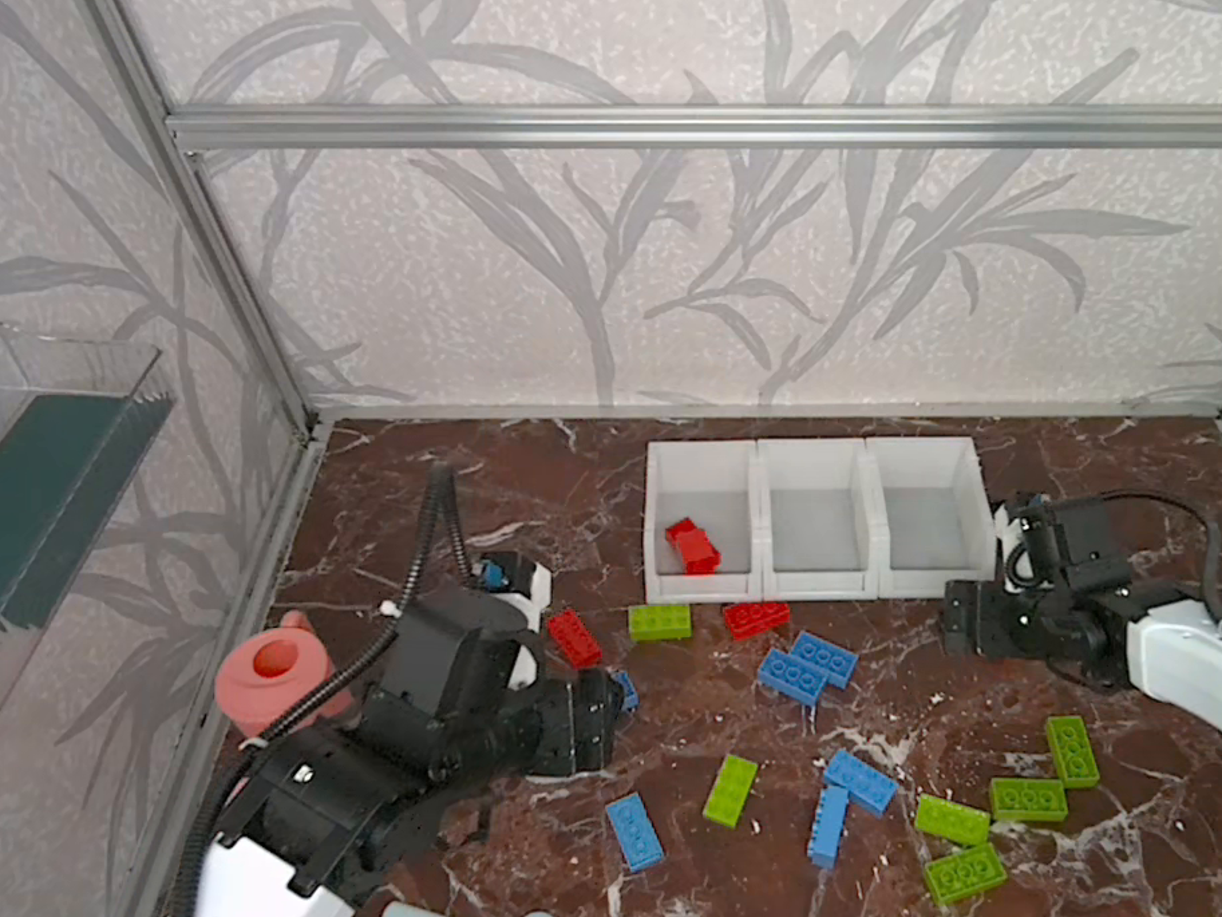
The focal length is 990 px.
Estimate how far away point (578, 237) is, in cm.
108.2
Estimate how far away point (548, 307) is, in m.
1.151
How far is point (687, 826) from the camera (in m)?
0.902
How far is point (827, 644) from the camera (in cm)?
98.7
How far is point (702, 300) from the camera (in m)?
1.150
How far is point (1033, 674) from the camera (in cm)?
100.2
